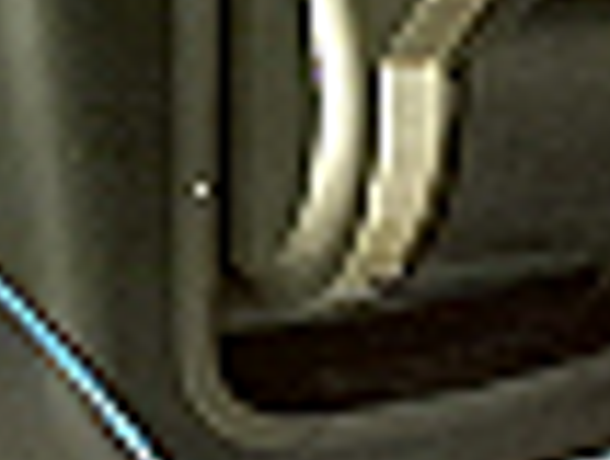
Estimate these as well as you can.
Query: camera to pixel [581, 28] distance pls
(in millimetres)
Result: 254mm
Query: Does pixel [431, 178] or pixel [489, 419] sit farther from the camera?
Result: pixel [489, 419]
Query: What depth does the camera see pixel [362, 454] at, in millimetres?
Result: 347mm
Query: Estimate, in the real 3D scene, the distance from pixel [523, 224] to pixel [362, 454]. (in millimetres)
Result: 119mm
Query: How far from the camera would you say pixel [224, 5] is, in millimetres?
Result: 270mm
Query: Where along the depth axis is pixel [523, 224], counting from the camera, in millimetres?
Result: 265mm
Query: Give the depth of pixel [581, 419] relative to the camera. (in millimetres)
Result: 398mm
